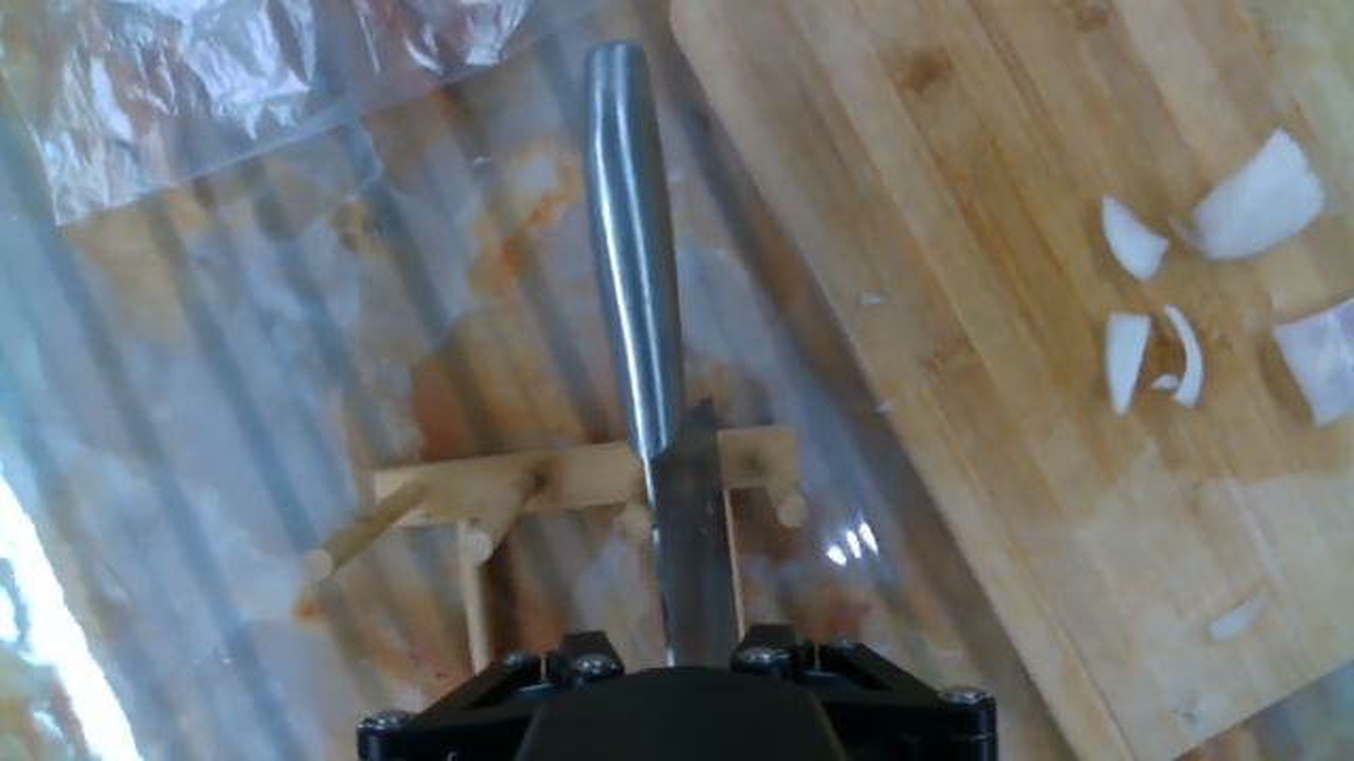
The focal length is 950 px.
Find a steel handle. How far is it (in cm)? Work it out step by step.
Location: (627, 178)
Endpoints: (609, 47), (659, 450)
Span in pixels = sqrt((659 - 609)^2 + (450 - 47)^2) = 406 px
Physical span: about 11.6 cm
Distance = focal length * physical span / span in pixels = 950 * 11.6 / 406 = 27.1 cm
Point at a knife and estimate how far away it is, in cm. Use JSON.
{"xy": [669, 432], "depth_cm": 27.6}
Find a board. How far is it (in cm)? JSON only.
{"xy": [942, 123], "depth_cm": 34.4}
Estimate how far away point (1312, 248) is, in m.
0.347
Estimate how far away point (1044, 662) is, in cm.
36.1
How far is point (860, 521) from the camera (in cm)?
37.2
